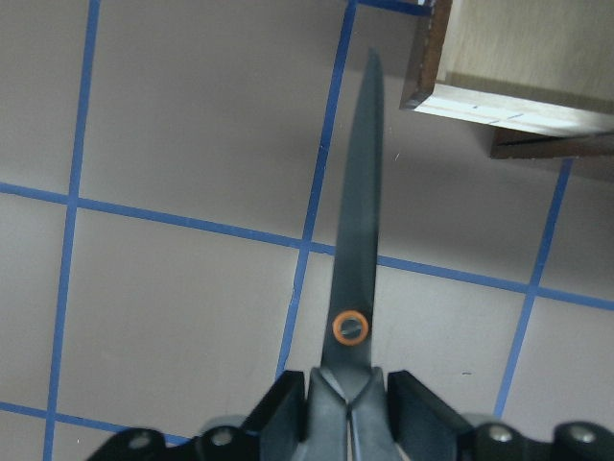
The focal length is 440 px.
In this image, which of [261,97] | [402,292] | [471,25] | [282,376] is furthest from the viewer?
[402,292]

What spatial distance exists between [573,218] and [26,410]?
24.31 inches

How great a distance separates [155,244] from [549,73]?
1.225 feet

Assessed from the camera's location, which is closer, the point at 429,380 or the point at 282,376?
the point at 282,376

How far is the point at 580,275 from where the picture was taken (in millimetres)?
455

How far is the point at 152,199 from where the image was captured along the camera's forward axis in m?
0.45

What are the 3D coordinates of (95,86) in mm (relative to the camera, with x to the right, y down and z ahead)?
(-210, -139, 432)

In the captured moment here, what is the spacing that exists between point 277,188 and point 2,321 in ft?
1.08

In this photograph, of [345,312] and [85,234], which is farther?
[85,234]

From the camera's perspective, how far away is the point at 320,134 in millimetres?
436

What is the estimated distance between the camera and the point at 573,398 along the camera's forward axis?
0.48 m

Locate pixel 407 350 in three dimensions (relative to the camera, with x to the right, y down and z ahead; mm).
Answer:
(102, 128, 470)

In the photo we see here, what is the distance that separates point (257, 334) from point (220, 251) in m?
0.10

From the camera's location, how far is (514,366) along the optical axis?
1.548ft

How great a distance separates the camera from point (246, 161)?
1.449 feet

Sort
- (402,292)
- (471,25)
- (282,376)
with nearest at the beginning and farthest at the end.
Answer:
(282,376) → (471,25) → (402,292)

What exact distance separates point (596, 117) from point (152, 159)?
374mm

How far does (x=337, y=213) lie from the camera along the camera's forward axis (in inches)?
17.65

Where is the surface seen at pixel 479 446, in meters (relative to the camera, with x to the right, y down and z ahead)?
(0.034, 0.044, 0.091)

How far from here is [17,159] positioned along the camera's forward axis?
17.50 inches

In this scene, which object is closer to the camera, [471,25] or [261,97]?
[471,25]

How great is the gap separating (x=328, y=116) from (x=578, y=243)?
284 millimetres

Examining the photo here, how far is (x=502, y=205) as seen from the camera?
445 millimetres
